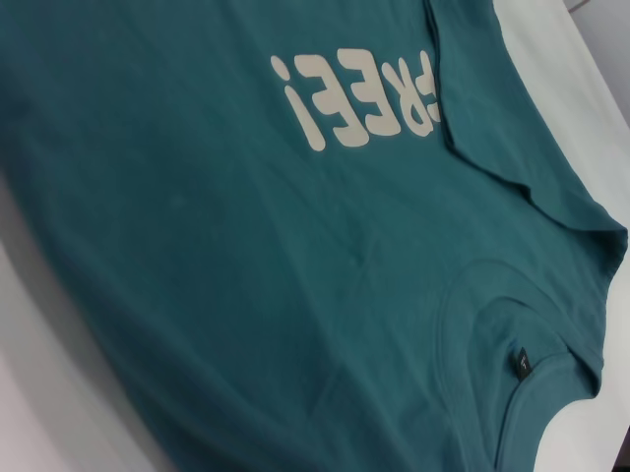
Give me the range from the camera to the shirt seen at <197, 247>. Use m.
0.207 m

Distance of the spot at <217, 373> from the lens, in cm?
19.2 cm

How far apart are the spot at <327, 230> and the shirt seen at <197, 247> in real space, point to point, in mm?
75 mm

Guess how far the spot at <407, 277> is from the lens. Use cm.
29.5 cm

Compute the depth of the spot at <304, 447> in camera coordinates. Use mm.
206 mm

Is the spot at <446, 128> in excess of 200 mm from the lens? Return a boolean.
true

